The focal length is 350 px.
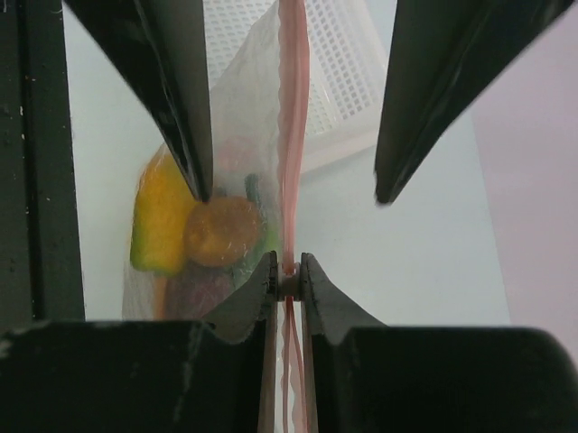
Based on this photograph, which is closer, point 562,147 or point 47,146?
point 47,146

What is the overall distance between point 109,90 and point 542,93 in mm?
660

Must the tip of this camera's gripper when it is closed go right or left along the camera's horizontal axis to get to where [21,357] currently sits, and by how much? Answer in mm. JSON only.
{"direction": "left", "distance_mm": 24}

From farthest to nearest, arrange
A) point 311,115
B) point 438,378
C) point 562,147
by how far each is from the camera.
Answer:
point 562,147 → point 311,115 → point 438,378

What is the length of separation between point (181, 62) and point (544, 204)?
27.11 inches

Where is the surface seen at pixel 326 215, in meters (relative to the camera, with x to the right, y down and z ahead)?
(0.049, -0.005, 0.517)

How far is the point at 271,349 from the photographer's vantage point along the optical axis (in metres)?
0.100

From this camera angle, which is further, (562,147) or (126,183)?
(562,147)

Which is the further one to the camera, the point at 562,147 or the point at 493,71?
the point at 562,147

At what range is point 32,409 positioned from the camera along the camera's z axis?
3.0 cm

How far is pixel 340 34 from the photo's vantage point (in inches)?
19.39

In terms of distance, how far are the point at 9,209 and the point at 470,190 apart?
0.700 m

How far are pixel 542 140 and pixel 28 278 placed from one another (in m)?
0.752

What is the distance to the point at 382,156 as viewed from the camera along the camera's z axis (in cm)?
12.5

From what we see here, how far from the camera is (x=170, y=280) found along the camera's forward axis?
0.317 meters

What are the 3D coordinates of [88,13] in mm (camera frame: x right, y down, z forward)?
(-41, -41, 70)

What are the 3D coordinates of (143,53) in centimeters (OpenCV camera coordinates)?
(-3.4, -3.8, 7.9)

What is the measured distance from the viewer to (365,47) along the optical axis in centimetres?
47.5

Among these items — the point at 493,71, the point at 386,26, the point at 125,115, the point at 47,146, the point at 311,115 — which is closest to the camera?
the point at 493,71

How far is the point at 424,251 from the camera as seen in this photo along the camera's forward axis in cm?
59.7

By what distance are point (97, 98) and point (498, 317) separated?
73.6cm

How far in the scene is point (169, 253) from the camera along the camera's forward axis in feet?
0.988

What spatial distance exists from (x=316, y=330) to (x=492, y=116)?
2.390ft

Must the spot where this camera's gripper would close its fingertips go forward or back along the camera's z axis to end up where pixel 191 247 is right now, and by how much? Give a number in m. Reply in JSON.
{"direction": "forward", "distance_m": 0.153}

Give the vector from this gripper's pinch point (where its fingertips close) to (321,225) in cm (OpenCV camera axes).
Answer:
(4.1, -0.8, 36.1)

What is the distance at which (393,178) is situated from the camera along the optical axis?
120 millimetres

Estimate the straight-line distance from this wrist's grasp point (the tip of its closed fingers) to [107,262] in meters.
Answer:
0.302
